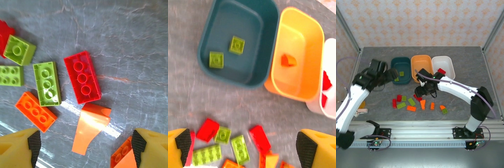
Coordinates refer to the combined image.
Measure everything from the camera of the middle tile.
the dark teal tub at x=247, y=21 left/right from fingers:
0.8 centimetres right
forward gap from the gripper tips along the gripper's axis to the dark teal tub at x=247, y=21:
35.3 centimetres
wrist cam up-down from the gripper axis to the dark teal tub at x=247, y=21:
6.4 centimetres up
